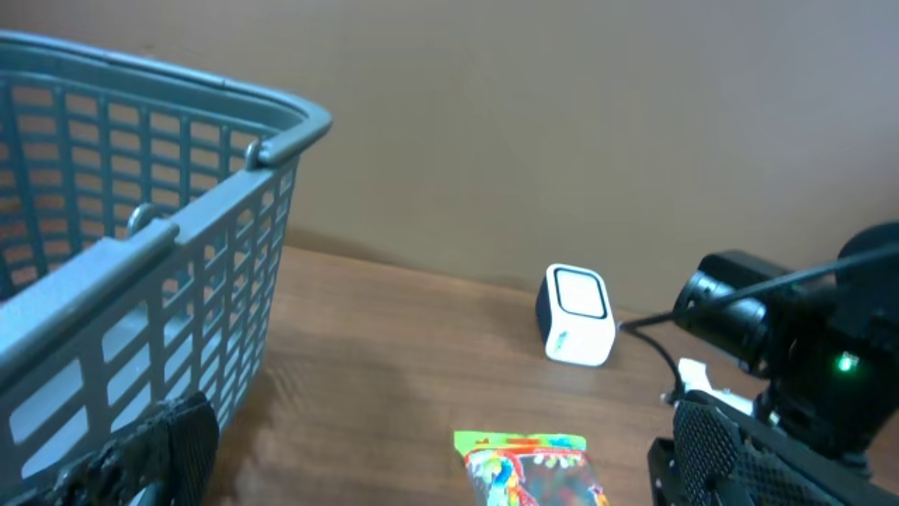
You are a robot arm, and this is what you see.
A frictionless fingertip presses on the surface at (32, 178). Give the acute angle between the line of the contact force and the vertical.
about 85 deg
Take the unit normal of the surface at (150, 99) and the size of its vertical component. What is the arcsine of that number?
about 9 deg
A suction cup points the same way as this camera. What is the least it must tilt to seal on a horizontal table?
about 63 deg
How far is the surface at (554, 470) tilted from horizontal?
about 2 deg
